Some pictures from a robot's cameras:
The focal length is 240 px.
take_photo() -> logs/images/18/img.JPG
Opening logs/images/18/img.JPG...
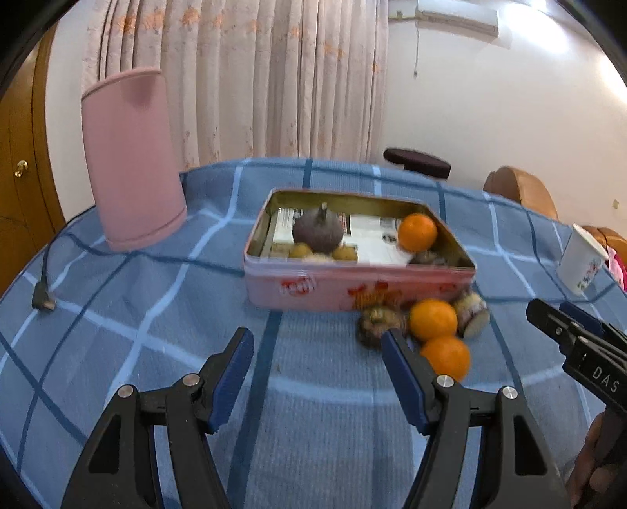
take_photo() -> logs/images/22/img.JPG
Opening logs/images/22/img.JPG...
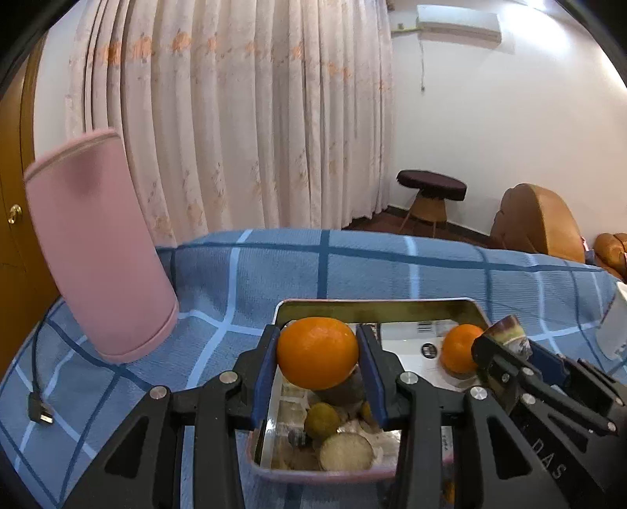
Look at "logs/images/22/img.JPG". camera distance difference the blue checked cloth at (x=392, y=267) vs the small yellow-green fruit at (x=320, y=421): 12.1 cm.
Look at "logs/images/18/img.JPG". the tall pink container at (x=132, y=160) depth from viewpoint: 19.5 cm.
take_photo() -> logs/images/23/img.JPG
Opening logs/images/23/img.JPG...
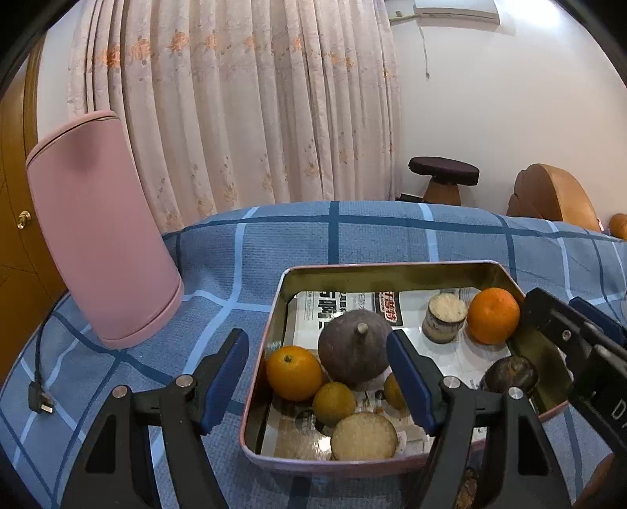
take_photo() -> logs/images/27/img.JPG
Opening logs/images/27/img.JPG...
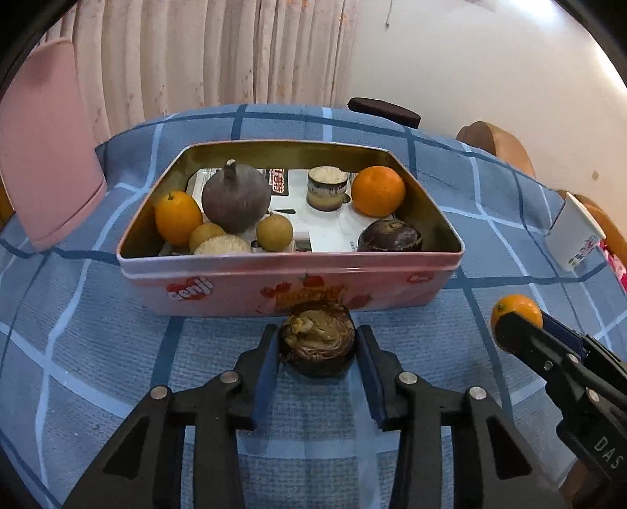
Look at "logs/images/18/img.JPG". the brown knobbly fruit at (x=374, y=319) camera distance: 16.5 cm.
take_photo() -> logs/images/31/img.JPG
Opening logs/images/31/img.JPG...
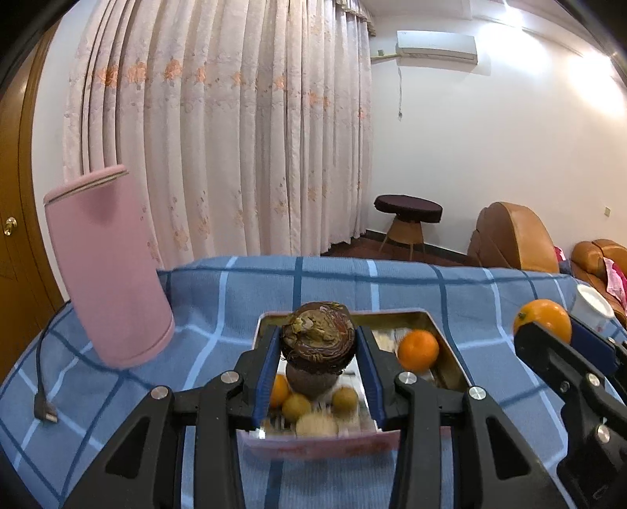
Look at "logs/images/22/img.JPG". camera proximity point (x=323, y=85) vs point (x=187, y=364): Point (x=187, y=364).
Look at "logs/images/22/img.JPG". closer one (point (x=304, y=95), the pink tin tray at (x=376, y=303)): The pink tin tray at (x=376, y=303).
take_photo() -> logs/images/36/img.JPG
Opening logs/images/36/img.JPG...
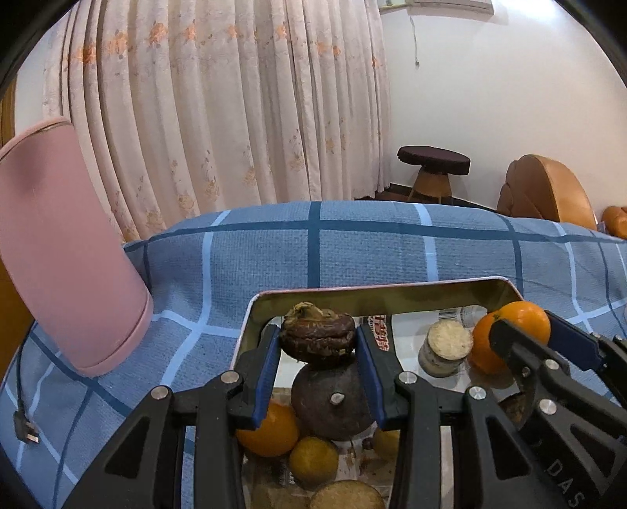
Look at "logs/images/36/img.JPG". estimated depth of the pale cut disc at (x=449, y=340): 13.3 cm.
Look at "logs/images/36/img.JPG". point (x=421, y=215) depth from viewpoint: 20.7 cm.
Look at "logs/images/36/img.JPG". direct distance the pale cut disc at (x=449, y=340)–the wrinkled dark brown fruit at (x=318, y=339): 9.0 cm.
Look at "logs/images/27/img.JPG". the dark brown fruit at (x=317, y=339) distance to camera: 10.7 cm.
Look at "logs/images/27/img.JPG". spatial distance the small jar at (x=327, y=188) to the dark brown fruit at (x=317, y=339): 12.5 cm.
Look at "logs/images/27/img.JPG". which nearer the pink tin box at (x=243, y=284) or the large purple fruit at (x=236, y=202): The pink tin box.
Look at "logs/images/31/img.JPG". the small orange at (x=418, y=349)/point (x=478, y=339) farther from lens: Point (x=478, y=339).
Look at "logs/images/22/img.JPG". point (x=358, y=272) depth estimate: 26.4 cm.
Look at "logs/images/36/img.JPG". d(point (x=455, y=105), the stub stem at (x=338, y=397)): 248.1 cm.
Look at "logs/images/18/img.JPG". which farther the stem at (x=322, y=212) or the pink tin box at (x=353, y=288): The stem.
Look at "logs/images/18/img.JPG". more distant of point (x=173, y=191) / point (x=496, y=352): Point (x=173, y=191).
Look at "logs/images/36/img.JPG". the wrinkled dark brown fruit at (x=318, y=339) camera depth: 10.5 cm.
